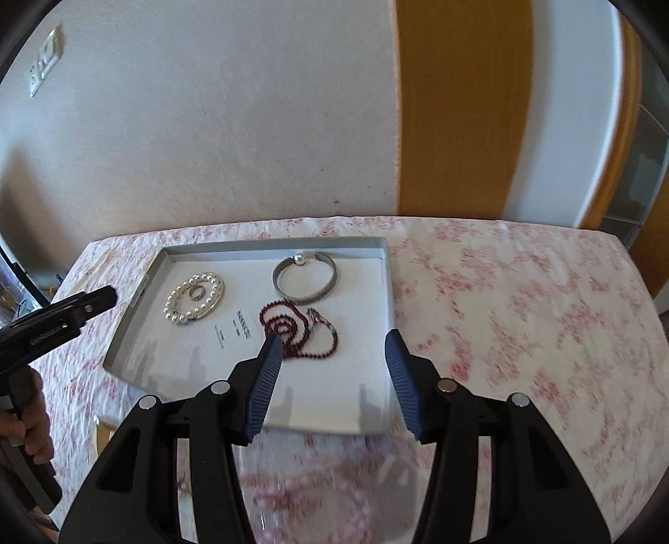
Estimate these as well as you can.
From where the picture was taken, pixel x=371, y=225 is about 322 mm away.
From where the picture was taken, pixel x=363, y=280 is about 263 mm away.
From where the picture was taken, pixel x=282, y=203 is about 360 mm away.
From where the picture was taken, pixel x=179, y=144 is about 285 mm away.
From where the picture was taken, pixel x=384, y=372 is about 197 mm away.
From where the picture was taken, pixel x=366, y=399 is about 185 mm away.
